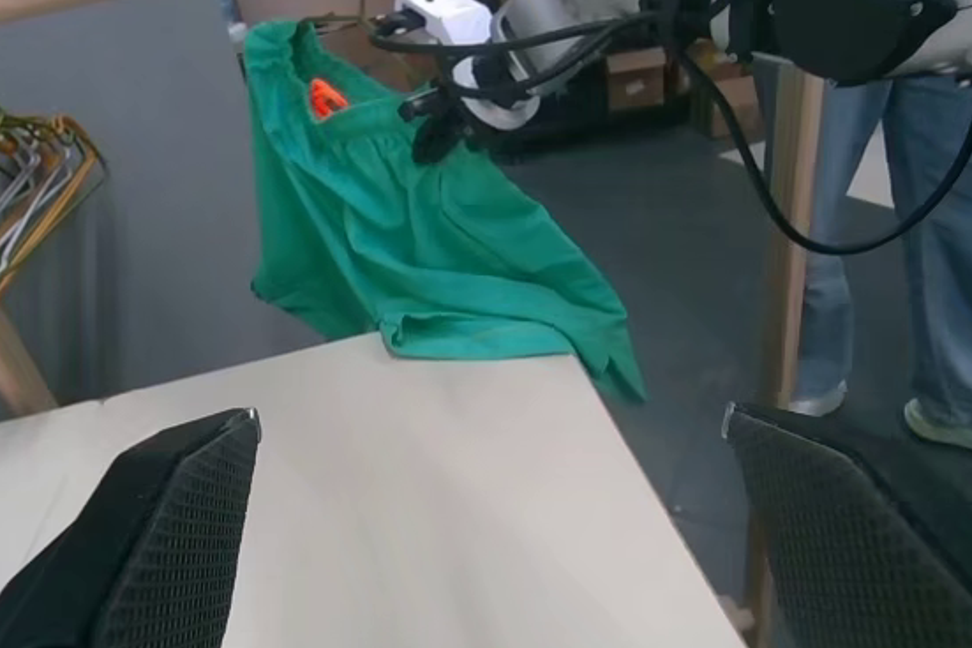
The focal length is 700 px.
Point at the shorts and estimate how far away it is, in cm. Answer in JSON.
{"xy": [403, 241], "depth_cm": 59.1}
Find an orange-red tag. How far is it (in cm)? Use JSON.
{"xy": [323, 96], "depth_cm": 55.9}
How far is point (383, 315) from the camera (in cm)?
59.3
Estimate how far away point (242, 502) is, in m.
0.10
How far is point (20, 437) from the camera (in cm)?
60.9
